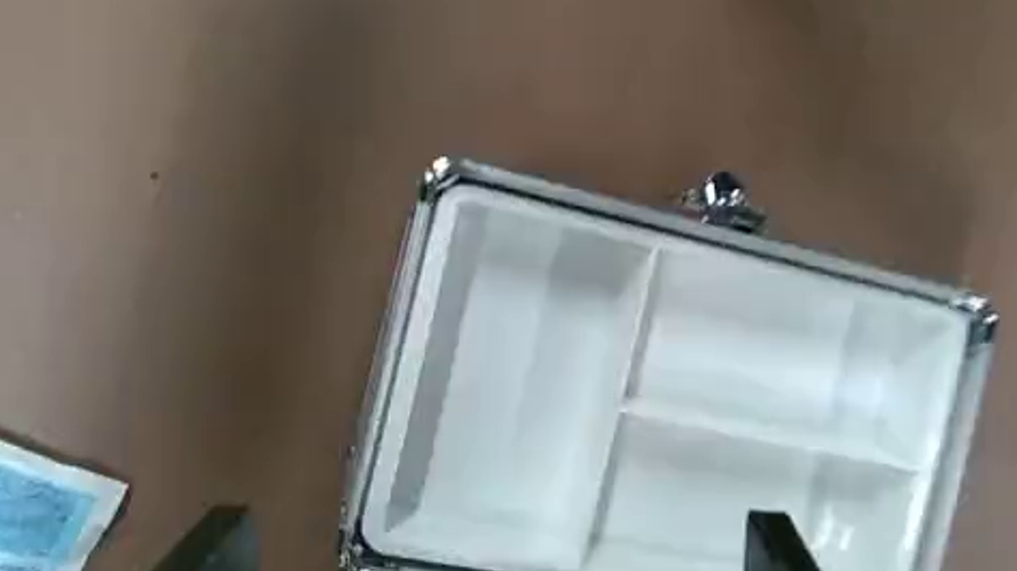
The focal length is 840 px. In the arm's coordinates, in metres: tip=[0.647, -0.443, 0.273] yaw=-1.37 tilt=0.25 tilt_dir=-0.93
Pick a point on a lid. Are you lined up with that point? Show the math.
Lid: pixel (610, 378)
Spot straight below the gripper: (434, 370)
Offset right in the image: about 0.074 m
Offset up in the image: about -0.007 m
Image right, in the arm's axes = (cos(yaw), sin(yaw)) = (cos(-1.37), sin(-1.37)) = (0.199, -0.980)
Image up, in the arm's axes = (-sin(yaw), cos(yaw)) = (0.980, 0.199)
Move = offset right * image right + offset up * image up = 0.074 * (0.199, -0.980) + (-0.007) * (0.980, 0.199) = (0.008, -0.074) m
Goal = tip + move = (0.647, -0.443) + (0.008, -0.074) = (0.655, -0.517) m
Length of the move = sqrt(0.008^2 + (-0.074)^2) = 0.074 m
Lined up (within 0.02 m)? 0.074 >= 0.02, so no
